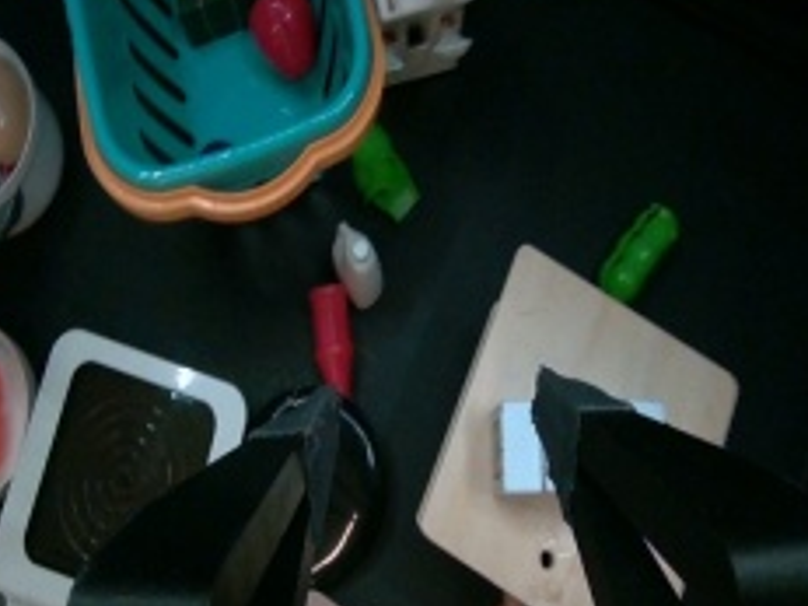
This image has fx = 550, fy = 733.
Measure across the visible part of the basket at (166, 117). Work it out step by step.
Actual span: about 19.0 cm
Edges: (80, 64), (374, 25)
Span in pixels = sqrt((374 - 80)^2 + (64 - 25)^2) = 297 px
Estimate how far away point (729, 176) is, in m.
0.48
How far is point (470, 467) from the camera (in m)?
0.33
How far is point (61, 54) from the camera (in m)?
0.50
